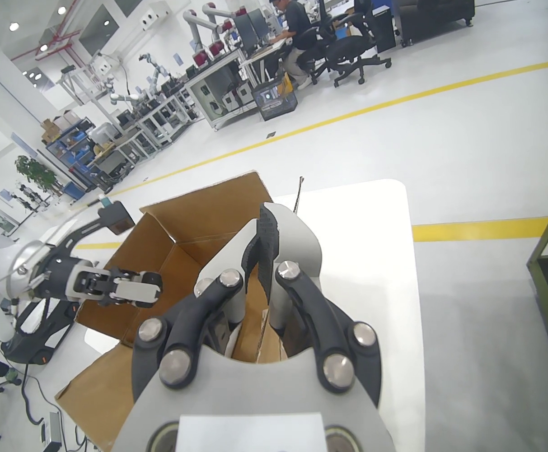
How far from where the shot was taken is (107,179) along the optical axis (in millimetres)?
4741

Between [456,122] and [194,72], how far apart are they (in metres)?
4.014

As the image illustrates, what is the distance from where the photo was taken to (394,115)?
1.856 metres

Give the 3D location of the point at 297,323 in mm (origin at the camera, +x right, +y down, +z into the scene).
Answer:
(8, 37, 81)

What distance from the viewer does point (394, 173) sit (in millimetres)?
1432

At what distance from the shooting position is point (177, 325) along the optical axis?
0.065m

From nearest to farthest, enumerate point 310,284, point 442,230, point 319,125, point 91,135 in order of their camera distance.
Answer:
point 310,284 → point 442,230 → point 319,125 → point 91,135

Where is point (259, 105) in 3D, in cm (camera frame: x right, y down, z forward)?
(-22.7, -167.5, 296.0)

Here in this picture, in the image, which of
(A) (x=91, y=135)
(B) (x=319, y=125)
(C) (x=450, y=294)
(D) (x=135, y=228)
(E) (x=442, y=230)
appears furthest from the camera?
(A) (x=91, y=135)

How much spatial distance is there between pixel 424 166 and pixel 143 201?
348.1 cm

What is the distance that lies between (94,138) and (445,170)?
5.922 m

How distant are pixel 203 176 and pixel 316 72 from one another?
2.357 meters

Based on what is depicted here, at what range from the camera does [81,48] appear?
5.002m

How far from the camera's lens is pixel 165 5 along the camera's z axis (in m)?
4.296

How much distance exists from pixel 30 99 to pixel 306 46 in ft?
19.879

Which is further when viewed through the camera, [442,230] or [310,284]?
[442,230]

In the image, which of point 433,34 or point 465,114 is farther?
point 433,34

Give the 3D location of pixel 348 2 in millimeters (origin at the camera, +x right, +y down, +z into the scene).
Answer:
(1138, -3358, 3019)

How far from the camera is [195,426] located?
0.046 m

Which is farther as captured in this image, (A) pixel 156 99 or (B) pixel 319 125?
(A) pixel 156 99

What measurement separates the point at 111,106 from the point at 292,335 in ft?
21.987

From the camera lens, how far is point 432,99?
1777 millimetres

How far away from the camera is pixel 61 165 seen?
4.440 meters
